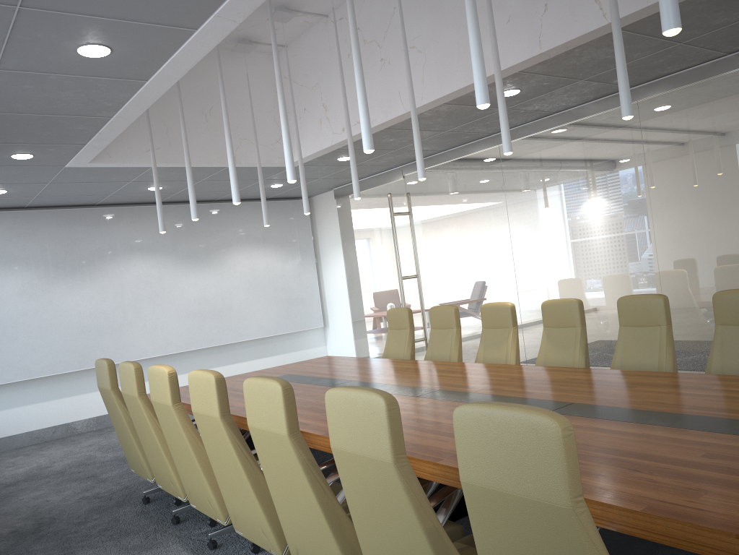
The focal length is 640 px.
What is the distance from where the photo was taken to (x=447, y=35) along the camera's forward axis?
241 inches

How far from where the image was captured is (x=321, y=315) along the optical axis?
1234 cm

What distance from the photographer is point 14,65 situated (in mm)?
4185

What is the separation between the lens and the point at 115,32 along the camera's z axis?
3.88 m

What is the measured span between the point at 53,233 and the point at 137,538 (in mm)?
6064

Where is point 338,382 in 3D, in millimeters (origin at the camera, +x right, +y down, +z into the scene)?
(-285, 975, 5945)

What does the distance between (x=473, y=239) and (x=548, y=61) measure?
3764 mm

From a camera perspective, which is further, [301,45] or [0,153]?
[301,45]

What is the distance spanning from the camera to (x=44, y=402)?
9601mm

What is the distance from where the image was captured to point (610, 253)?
7.40 metres

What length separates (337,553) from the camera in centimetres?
308

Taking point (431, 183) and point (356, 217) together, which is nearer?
point (431, 183)

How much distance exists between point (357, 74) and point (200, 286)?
24.9 feet

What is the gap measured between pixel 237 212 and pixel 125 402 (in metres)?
6.57

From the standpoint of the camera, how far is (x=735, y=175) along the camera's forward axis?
20.4 feet

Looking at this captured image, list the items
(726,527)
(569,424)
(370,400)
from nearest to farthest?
1. (569,424)
2. (726,527)
3. (370,400)

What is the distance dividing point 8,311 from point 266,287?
4157 mm

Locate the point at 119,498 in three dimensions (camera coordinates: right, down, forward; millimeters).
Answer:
(-2442, 2153, 6250)

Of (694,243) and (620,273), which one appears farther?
(620,273)

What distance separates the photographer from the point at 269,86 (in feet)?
28.3

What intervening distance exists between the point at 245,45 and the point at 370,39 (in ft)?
6.04

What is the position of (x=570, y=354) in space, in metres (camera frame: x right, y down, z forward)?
(1.81, 0.69, 5.77)

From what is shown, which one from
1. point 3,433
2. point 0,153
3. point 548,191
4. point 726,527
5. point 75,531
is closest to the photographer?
point 726,527
